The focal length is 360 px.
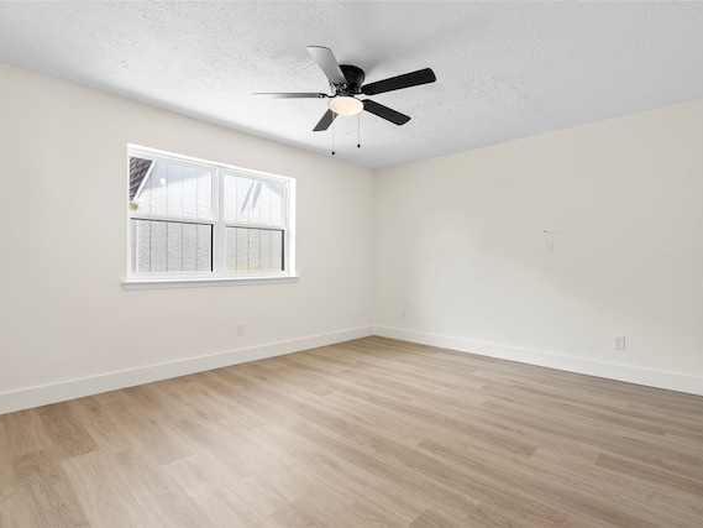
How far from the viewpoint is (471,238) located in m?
4.36

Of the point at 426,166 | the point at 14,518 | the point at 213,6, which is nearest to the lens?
the point at 14,518

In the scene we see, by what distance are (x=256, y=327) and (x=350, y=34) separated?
119 inches

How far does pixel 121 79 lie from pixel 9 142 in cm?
90

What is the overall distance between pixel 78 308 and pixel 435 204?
396 centimetres

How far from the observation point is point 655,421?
245cm

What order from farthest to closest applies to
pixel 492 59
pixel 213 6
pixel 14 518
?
pixel 492 59
pixel 213 6
pixel 14 518

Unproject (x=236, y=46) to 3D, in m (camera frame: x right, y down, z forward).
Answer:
(-0.74, -1.41, 2.32)

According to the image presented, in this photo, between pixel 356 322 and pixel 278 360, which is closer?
pixel 278 360

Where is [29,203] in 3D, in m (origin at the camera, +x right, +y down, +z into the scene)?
(-2.38, -0.45, 2.66)

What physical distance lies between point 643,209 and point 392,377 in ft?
9.07

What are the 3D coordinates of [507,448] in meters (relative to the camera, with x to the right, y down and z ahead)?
(0.92, 1.09, 2.10)

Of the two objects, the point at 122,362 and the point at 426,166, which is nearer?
the point at 122,362

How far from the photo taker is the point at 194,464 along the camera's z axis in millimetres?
1932

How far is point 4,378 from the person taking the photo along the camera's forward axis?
257 cm

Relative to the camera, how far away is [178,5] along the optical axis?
1959 millimetres

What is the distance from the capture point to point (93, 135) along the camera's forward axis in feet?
9.66

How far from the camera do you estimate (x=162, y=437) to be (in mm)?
2227

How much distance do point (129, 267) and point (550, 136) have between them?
14.3 feet

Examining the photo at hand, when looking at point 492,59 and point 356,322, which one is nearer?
point 492,59

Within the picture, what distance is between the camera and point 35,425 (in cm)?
238

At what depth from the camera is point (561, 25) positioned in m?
2.05

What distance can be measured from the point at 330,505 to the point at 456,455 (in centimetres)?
80
